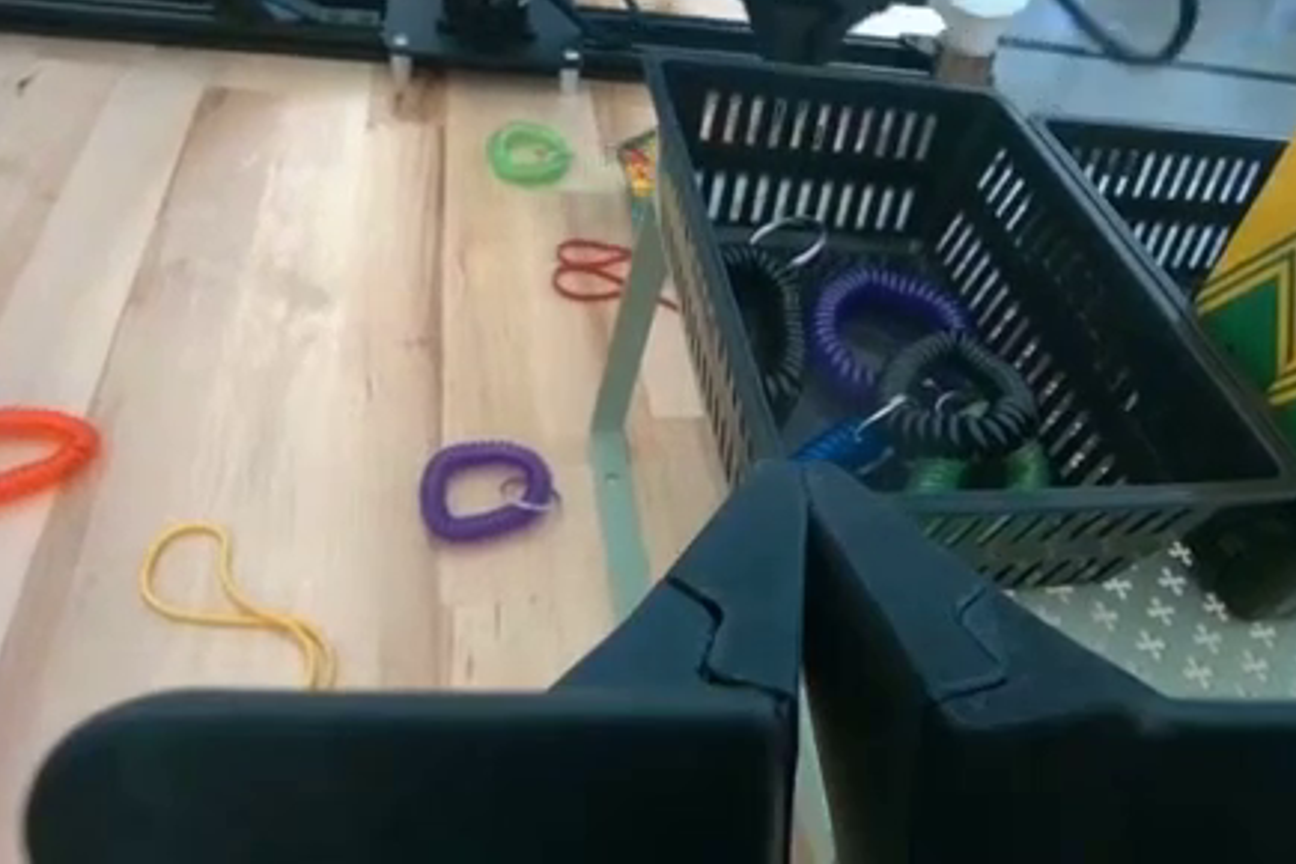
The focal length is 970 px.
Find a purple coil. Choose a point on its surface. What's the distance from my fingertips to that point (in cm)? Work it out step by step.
Where the fingertips would meet: pixel (811, 497), depth ≈ 10.9 cm
Purple coil: pixel (472, 457), depth ≈ 40.3 cm
Ahead = object depth - fingertip depth = 40.3 - 10.9 = 29.4 cm
Right of the fingertips ≈ -11.3 cm
Down from the fingertips ≈ 3.3 cm
Total distance = √(ahead² + right² + down²) = √(29.4² + (-11.3)² + 3.3²) = 31.7 cm
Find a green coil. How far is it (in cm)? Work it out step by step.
Location: (531, 153)
Opposite edges: (490, 154), (570, 154)
Size in pixels = 570 - 490 = 80 px
Real size ≈ 4.8 cm
Distance = focal length · real size / size in pixels = 970 · 4.8 / 80 = 58.2 cm
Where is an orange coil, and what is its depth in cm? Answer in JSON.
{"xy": [7, 421], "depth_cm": 36.9}
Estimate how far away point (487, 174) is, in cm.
56.0
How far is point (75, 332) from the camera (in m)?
0.41
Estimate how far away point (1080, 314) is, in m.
0.24
